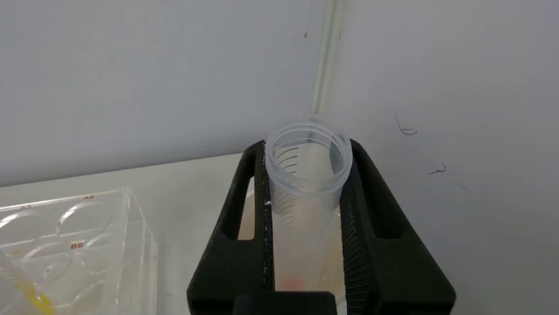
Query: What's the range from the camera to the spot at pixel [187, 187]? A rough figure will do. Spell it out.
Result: thirty centimetres
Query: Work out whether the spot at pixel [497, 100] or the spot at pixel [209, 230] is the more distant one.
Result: the spot at pixel [209, 230]
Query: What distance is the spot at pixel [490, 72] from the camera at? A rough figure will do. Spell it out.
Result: fifteen centimetres
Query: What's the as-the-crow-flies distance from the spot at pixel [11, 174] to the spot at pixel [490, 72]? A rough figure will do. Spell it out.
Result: forty centimetres
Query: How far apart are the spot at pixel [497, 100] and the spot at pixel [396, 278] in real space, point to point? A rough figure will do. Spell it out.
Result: twelve centimetres
